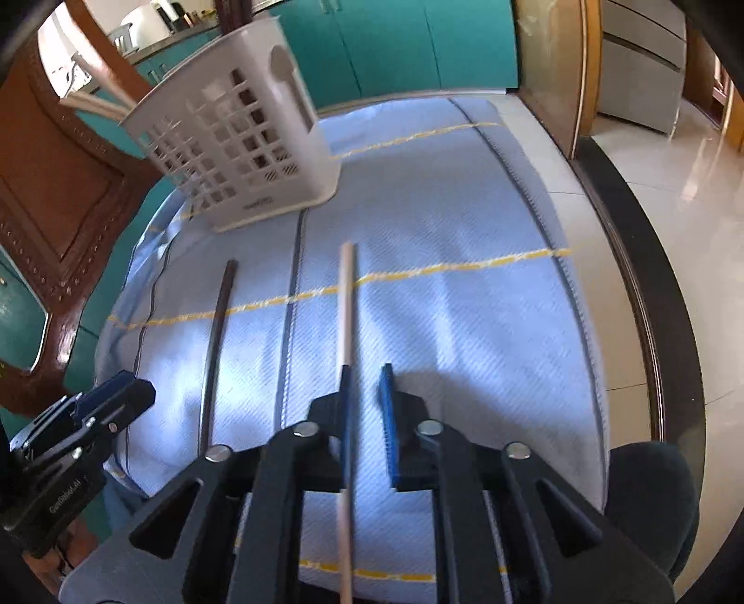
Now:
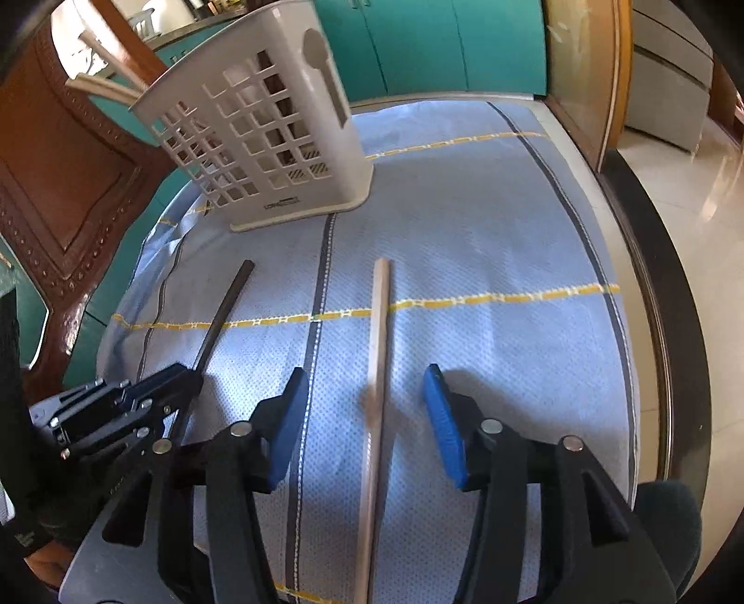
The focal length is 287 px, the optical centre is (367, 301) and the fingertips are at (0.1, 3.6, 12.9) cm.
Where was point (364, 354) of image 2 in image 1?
[334, 324]
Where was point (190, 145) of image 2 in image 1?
[175, 154]
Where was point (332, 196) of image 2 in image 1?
[303, 194]
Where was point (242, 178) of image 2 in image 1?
[223, 182]
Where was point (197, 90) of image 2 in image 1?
[180, 105]
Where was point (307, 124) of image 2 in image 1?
[277, 131]
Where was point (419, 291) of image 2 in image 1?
[380, 267]
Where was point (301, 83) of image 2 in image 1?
[270, 95]
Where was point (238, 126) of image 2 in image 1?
[217, 135]
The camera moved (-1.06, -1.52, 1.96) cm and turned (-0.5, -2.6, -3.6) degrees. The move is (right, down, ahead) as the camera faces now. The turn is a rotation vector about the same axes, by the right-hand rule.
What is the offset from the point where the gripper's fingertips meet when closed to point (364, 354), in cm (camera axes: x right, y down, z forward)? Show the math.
In image 1: (334, 324)
Lens distortion: small
With the camera's turn undone = (334, 324) rotated by (0.5, 2.6, 3.6) degrees = (346, 320)
Shift in y = 320 - 354 = -34 px
Pixels from centre = 320 - 301 = 19 px
Depth = (focal length * move down - pixels from centre * move ahead) / shift = (287 * (-1.52) - 19 * 1.96) / (-34) = (-436.24 - 37.24) / (-34) = -473.48 / (-34) = 13.9 cm
Right of the camera = (x - centre x) * depth / focal length = (364 - 367) * 13.9 / 287 = -0.1 cm
Down from the camera = (y - centre y) * depth / focal length = (354 - 301) * 13.9 / 287 = 2.6 cm
Offset = (right, down, depth) - fingertips = (-0.1, 2.6, 13.9) - (0.1, 3.6, 12.9) = (-0.2, -1.0, 1.0) cm
Is that point where the fingertips would close? maybe
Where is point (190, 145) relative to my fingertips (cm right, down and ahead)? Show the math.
In image 1: (175, 154)
Lens distortion: too large to triangulate
Estimated depth ~ 15.4 cm
Right of the camera ~ -12.7 cm
Down from the camera ~ -11.3 cm
Offset = (right, down, depth) - fingertips = (-12.7, -11.3, 15.4) - (0.1, 3.6, 12.9) = (-12.8, -14.9, 2.5) cm
Is that point where the fingertips would close? no
